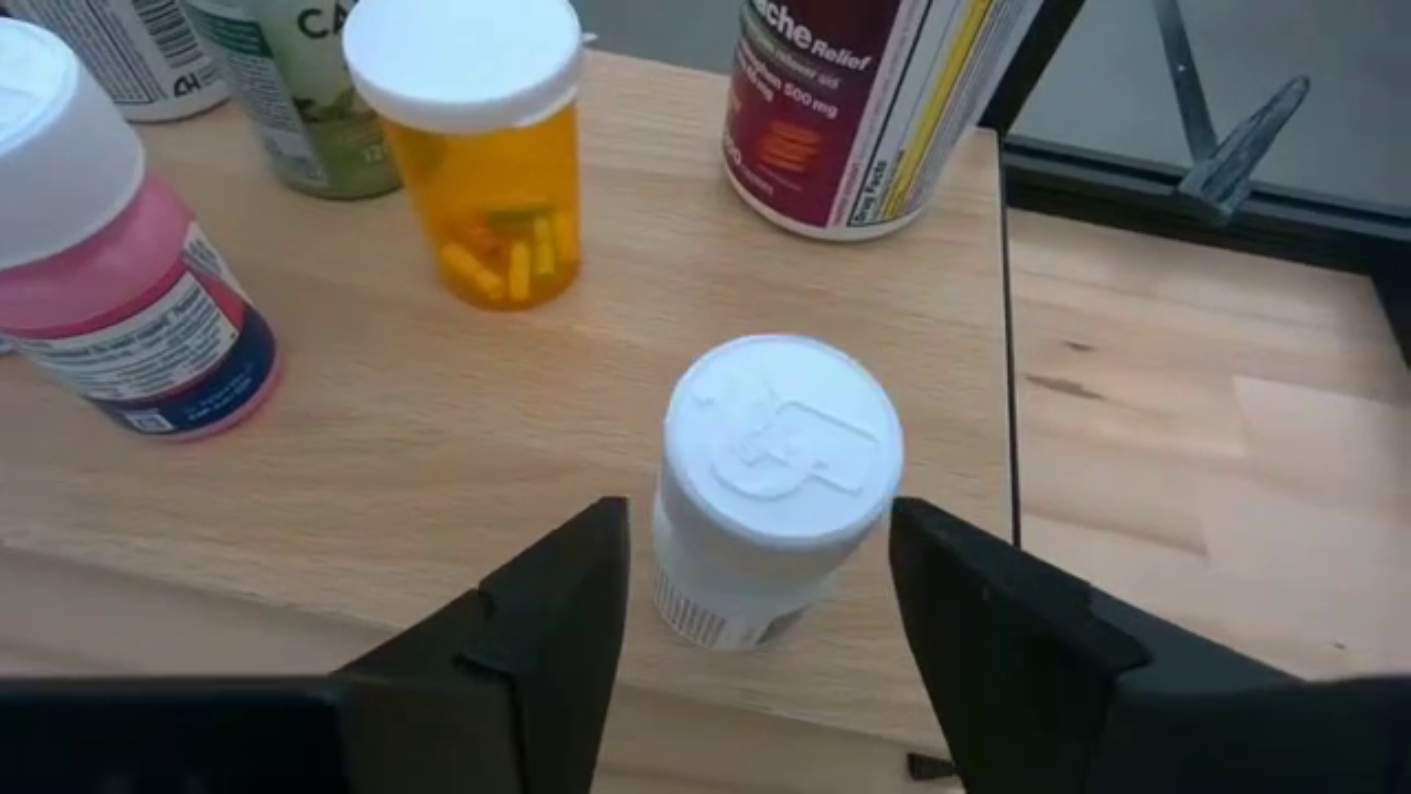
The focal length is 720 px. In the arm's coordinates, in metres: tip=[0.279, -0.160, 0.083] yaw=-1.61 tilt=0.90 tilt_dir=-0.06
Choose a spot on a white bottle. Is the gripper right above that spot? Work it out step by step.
White bottle: at (770, 486)
Going straight down, the gripper lands at: (773, 523)
Error right in the image: about -0.002 m
Error up in the image: about -0.002 m
Image right, in the arm's axes = (cos(yaw), sin(yaw)) = (cos(-1.61), sin(-1.61)) = (-0.039, -0.999)
Image up, in the arm's axes = (-sin(yaw), cos(yaw)) = (0.999, -0.039)
Move = error right * image right + error up * image up = -0.002 * (-0.039, -0.999) + (-0.002) * (0.999, -0.039) = (-0.002, 0.002) m
Target = tip + move = (0.279, -0.160) + (-0.002, 0.002) = (0.277, -0.158) m
Distance to move = sqrt((-0.002)^2 + 0.002^2) = 0.003 m
Lined up (within 0.02 m)? 0.003 < 0.02, so yes
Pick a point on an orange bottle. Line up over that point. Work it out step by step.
Orange bottle: at (490, 164)
Going straight down, the gripper lands at: (773, 523)
Error right in the image: about -0.054 m
Error up in the image: about 0.073 m
Image right, in the arm's axes = (cos(yaw), sin(yaw)) = (cos(-1.61), sin(-1.61)) = (-0.039, -0.999)
Image up, in the arm's axes = (-sin(yaw), cos(yaw)) = (0.999, -0.039)
Move = error right * image right + error up * image up = -0.054 * (-0.039, -0.999) + 0.073 * (0.999, -0.039) = (0.075, 0.051) m
Target = tip + move = (0.279, -0.160) + (0.075, 0.051) = (0.354, -0.109) m
Distance to move = sqrt(0.075^2 + 0.051^2) = 0.091 m
Lined up to begin with (within 0.02 m)? 0.091 >= 0.02, so no
